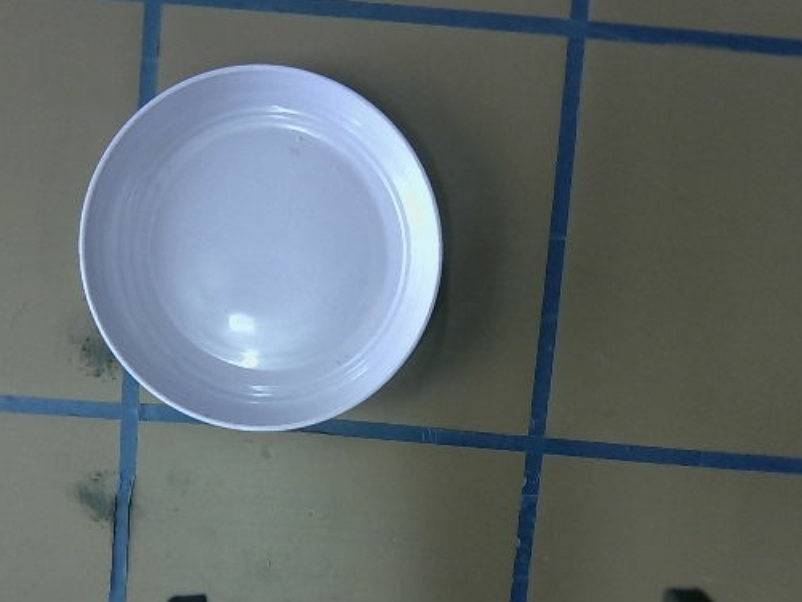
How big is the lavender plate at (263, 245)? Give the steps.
Real span ≈ 20.0 cm
Edge pixels: (260, 64), (260, 431)
Span in pixels = 431 − 64 = 367 px
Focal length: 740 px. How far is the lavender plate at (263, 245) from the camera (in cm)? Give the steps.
Depth = focal length × real span / span in pixels = 740 × 20.0 / 367 = 40.3 cm
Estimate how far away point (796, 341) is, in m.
0.430
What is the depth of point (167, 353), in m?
0.425
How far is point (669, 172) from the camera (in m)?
0.425
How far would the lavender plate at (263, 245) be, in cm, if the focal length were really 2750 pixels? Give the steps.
Depth = focal length × real span / span in pixels = 2750 × 20.0 / 367 = 149.9 cm
